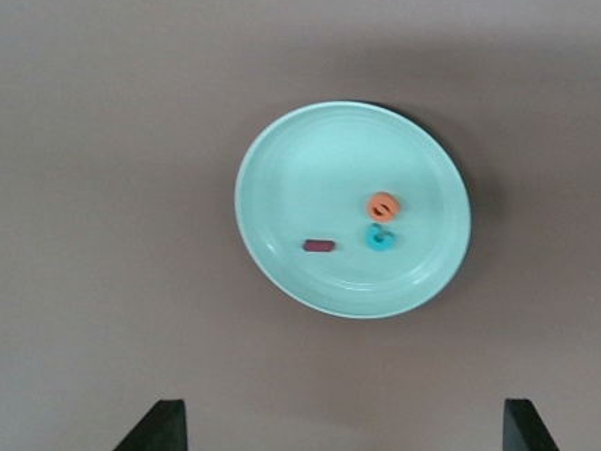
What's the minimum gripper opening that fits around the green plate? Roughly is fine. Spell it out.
Nineteen centimetres.

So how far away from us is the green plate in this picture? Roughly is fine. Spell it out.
Forty-six centimetres.

